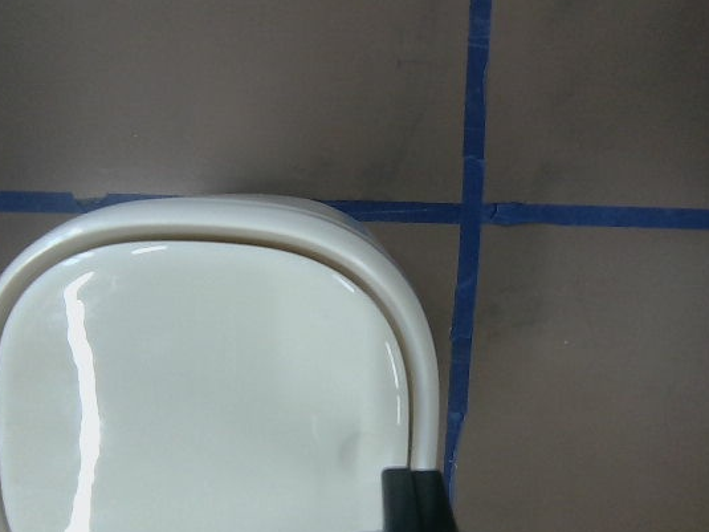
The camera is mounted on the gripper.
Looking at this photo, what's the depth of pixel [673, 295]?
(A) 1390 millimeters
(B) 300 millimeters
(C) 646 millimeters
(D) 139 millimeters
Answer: B
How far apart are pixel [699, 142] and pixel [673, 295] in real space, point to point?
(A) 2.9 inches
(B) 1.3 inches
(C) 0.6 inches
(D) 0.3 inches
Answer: A
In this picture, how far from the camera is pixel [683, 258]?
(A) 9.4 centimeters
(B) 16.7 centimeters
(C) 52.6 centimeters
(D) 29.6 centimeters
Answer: D
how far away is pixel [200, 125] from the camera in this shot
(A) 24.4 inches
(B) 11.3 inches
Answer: B
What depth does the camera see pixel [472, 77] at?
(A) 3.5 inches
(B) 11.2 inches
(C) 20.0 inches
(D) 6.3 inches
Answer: B
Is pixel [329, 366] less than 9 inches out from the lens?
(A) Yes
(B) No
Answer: A
